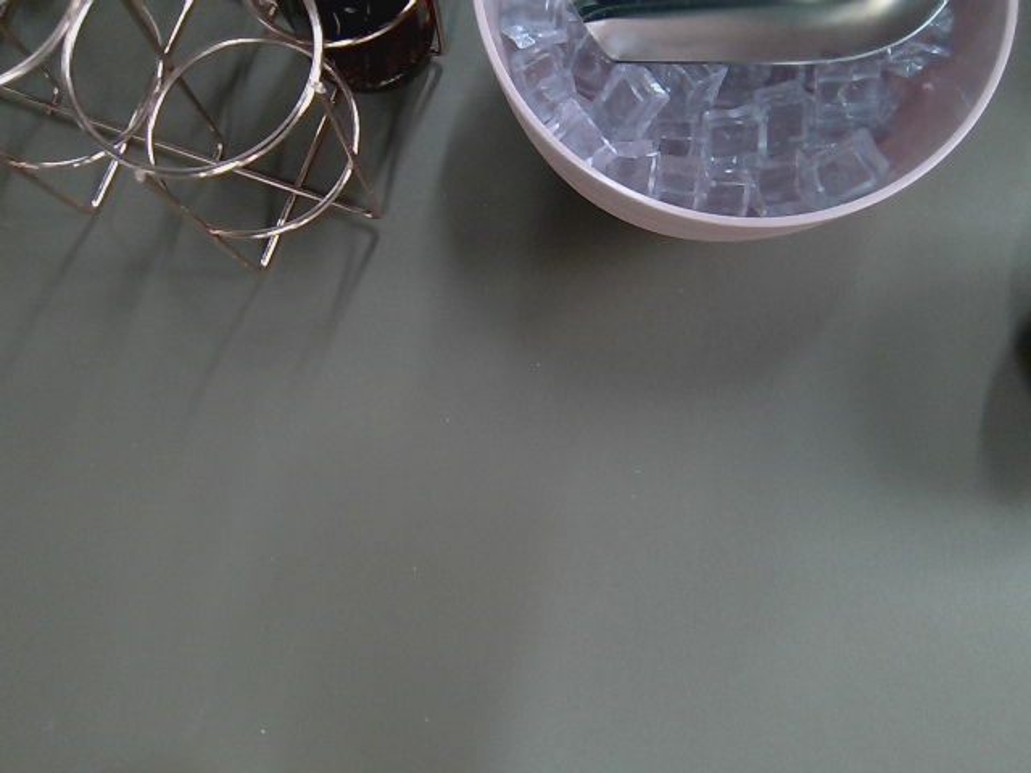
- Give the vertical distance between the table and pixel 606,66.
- 0.063 m
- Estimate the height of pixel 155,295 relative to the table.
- 0.000 m
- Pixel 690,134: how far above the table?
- 0.059 m
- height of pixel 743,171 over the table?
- 0.056 m
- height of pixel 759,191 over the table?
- 0.055 m
